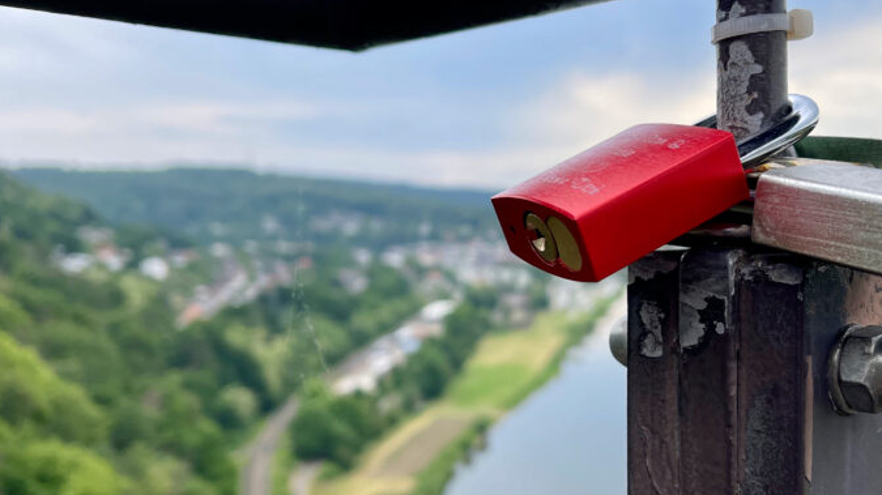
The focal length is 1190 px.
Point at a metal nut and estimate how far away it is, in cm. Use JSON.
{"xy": [881, 370], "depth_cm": 19.6}
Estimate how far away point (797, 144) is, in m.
0.211
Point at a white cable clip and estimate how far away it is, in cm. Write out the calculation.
Location: (765, 25)
Opposite edges: (711, 30), (812, 21)
Size in pixels = sqrt((812 - 711)^2 + (30 - 21)^2) = 101 px
Physical size: about 1.7 cm
Depth = focal length * physical size / size in pixels = 1190 * 1.7 / 101 = 20.0 cm
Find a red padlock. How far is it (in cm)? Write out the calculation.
Location: (622, 199)
Opposite edges: (507, 242), (740, 156)
Size in pixels = sqrt((740 - 507)^2 + (242 - 156)^2) = 248 px
Physical size: about 4.0 cm
Depth = focal length * physical size / size in pixels = 1190 * 4.0 / 248 = 19.2 cm
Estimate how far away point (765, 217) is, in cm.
19.4
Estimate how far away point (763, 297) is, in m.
0.203
